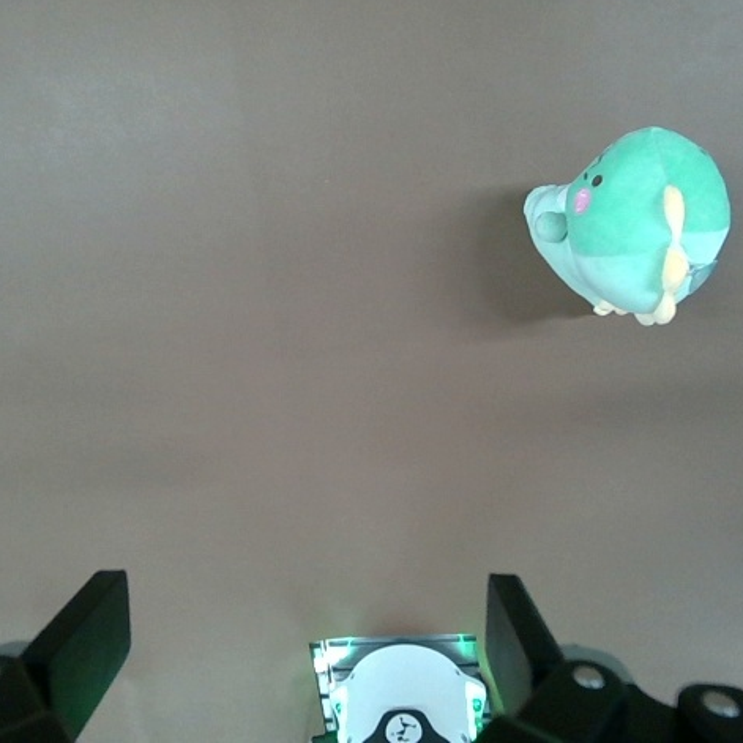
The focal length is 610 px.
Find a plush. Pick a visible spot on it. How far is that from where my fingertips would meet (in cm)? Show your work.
Where the fingertips would meet: pixel (314, 589), depth ≈ 16.4 cm
Plush: pixel (631, 234), depth ≈ 40.1 cm
Forward = object depth − fingertip depth = 40.1 − 16.4 = 23.7 cm
Right of the fingertips ≈ 19.4 cm
Down from the fingertips ≈ -14.7 cm
Distance = √(forward² + right² + down²) = √(23.7² + 19.4² + (-14.7)²) = 34.0 cm
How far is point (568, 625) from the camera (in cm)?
70.2
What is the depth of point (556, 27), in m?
0.518
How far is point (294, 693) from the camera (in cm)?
76.3
